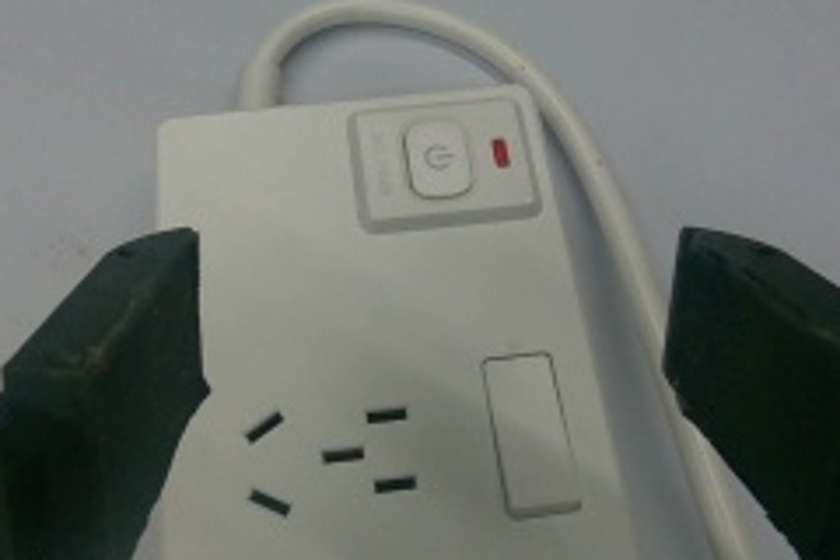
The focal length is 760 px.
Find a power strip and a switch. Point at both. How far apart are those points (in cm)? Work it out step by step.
Power strip: at (397, 519), depth: about 13.7 cm
Switch: at (533, 453), depth: about 14.0 cm
Gap in the image plane: about 2.8 cm
Depth gap = 14.0 - 13.7 = 0.3 cm
Straight-line distance = sqrt(gap in the image plane^2 + depth gap^2) = sqrt(2.8^2 + 0.3^2) = 2.8 cm
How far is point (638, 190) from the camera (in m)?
0.19
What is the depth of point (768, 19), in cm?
20.7
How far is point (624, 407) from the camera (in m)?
0.17
